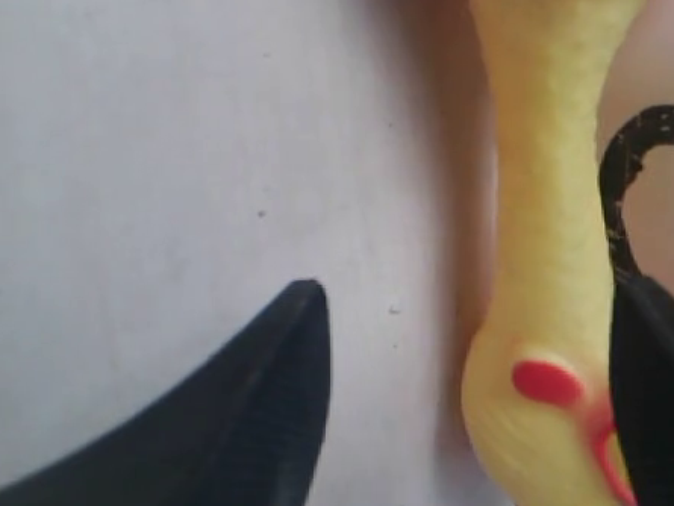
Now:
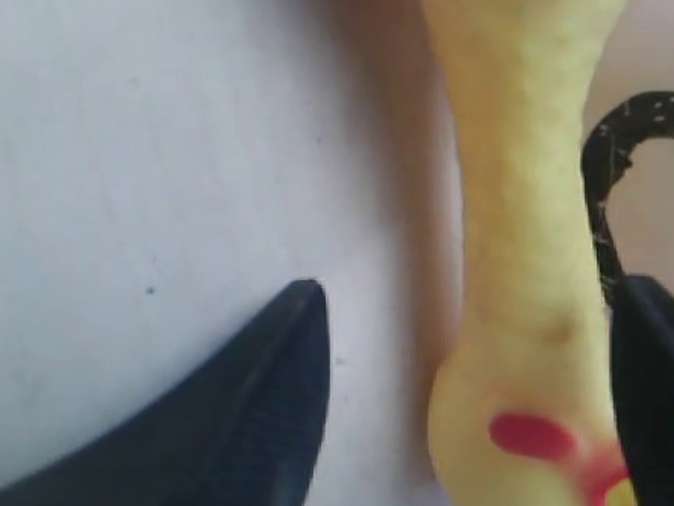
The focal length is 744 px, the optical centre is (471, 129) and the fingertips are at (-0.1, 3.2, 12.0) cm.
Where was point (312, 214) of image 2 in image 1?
[378, 181]
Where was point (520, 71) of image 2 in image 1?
[546, 70]
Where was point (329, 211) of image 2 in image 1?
[391, 181]
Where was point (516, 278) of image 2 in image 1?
[539, 243]
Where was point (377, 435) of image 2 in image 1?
[420, 384]
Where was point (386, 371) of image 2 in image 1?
[430, 325]
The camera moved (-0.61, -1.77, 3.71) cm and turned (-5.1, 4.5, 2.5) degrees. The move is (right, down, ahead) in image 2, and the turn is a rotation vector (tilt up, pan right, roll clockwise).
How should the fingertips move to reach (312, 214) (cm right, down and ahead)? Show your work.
Match in image 1: (378, 181)
Lens distortion: small
With the camera's turn undone = (378, 181) rotated by (5.1, -4.5, -2.5) degrees = (319, 120)
Shift in y = 120 − 214 = -94 px
Pixels from centre = 120 − 129 = -9 px
Depth = (focal length × move down − pixels from centre × move ahead) ÷ shift = (744 × (-1.77) − (-9) × 3.71) ÷ (-94) = (-1316.88 − (-33.39)) ÷ (-94) = -1283.49 ÷ (-94) = 13.7 cm
Right of the camera = (x − centre x) × depth ÷ focal length = (312 − 471) × 13.7 ÷ 744 = -2.9 cm
Down from the camera = (y − centre y) × depth ÷ focal length = (214 − 129) × 13.7 ÷ 744 = 1.6 cm
From the fingertips = (right, down, depth) − fingertips = (-2.9, 1.6, 13.7) − (-0.1, 3.2, 12.0) = (-2.8, -1.6, 1.7) cm
If I closed now, would that point be between the fingertips? no
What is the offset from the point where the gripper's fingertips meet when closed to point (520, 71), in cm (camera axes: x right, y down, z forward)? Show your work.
Match in image 1: (546, 70)
Lens distortion: small
With the camera's turn undone = (546, 70) rotated by (5.1, -4.5, -2.5) degrees = (484, 1)
Shift in y = 1 − 71 = -70 px
Pixels from centre = 1 − 129 = -128 px
Depth = (focal length × move down − pixels from centre × move ahead) ÷ shift = (744 × (-1.77) − (-128) × 3.71) ÷ (-70) = (-1316.88 − (-474.88)) ÷ (-70) = -842 ÷ (-70) = 12.0 cm
Right of the camera = (x − centre x) × depth ÷ focal length = (520 − 471) × 12.0 ÷ 744 = 0.8 cm
Down from the camera = (y − centre y) × depth ÷ focal length = (71 − 129) × 12.0 ÷ 744 = -0.9 cm
From the fingertips = (right, down, depth) − fingertips = (0.8, -0.9, 12.0) − (-0.1, 3.2, 12.0) = (0.9, -4.1, 0.0) cm
If I closed now, would that point be between the fingertips? no
